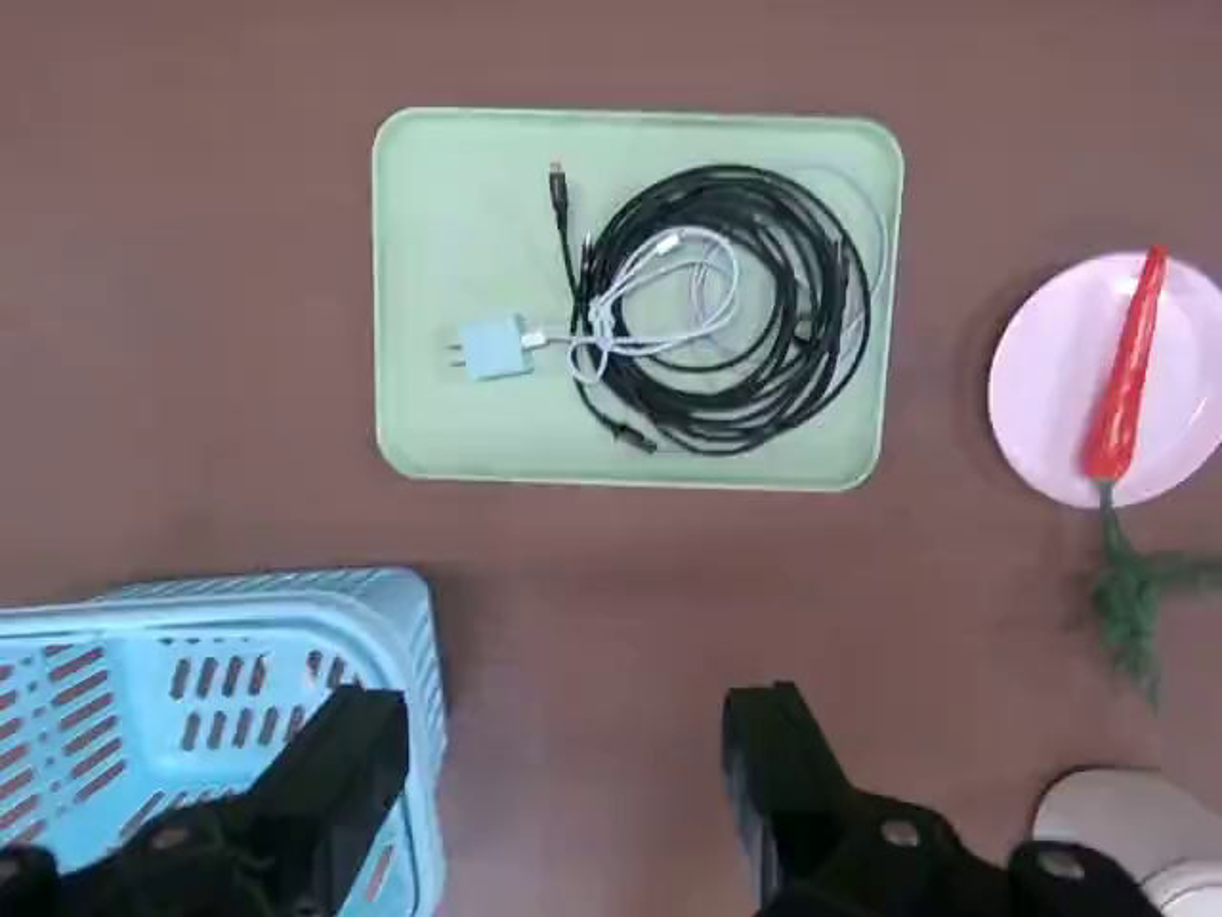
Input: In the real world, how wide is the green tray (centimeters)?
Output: The green tray: about 27.0 cm.
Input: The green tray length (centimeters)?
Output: 38.3 cm end to end.
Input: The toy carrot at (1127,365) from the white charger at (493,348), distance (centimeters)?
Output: Somewhere around 46.1 cm.
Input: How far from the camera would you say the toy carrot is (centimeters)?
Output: Around 52.8 cm.
